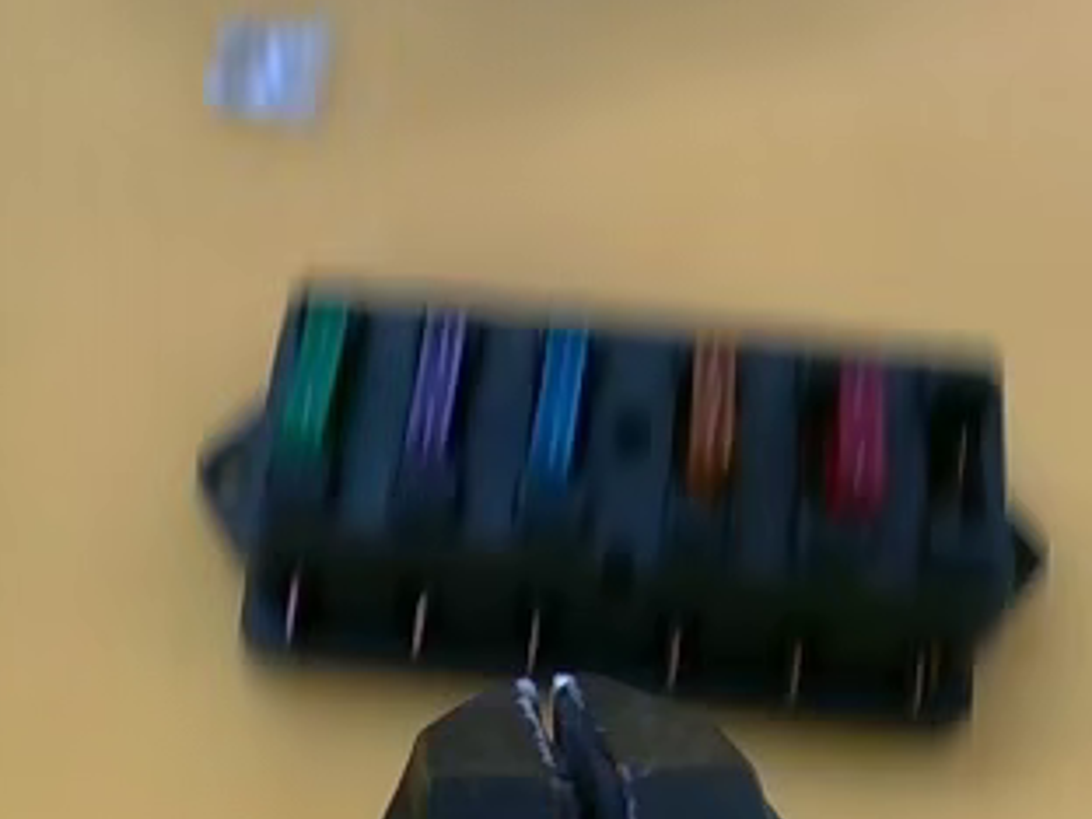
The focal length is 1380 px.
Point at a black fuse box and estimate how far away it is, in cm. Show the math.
Position in the image: (719, 512)
Edge pixels: (205, 456), (1040, 547)
Span in the image = sqrt((1040 - 205)**2 + (547 - 456)**2) = 840 px
Physical span ~ 10.5 cm
Distance = focal length * physical span / span in the image = 1380 * 10.5 / 840 = 17.2 cm
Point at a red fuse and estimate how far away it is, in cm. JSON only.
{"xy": [859, 425], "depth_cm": 16.0}
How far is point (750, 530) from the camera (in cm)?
15.7
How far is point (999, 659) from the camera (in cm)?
18.0
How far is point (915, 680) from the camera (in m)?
0.166
